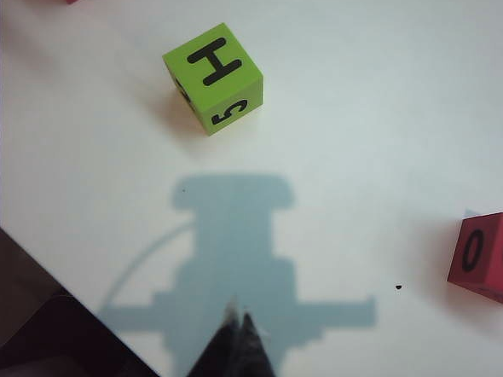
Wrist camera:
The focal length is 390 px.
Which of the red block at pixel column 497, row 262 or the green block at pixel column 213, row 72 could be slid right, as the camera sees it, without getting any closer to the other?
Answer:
The red block.
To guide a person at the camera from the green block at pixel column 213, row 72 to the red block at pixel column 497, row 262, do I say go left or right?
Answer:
Right.
